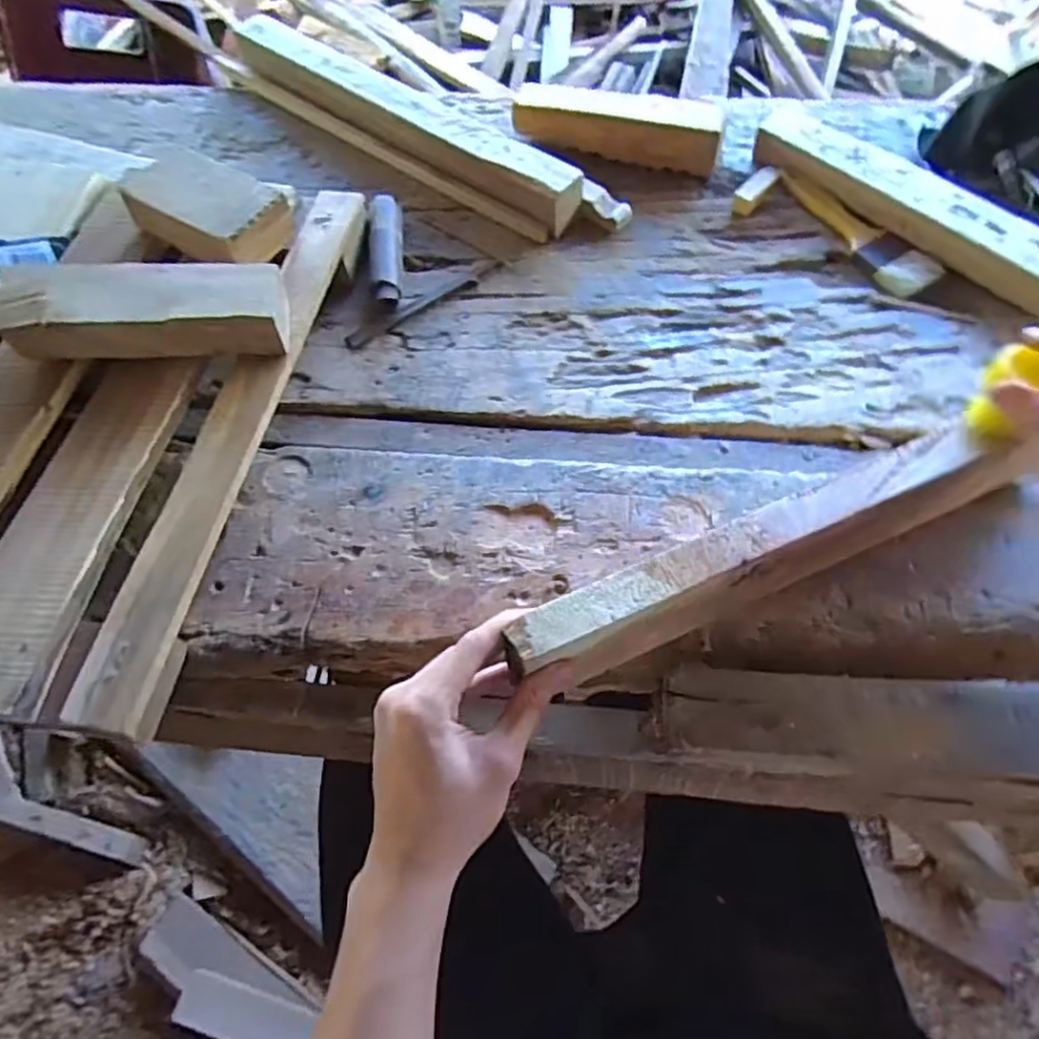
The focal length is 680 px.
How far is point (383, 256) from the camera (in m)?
0.59
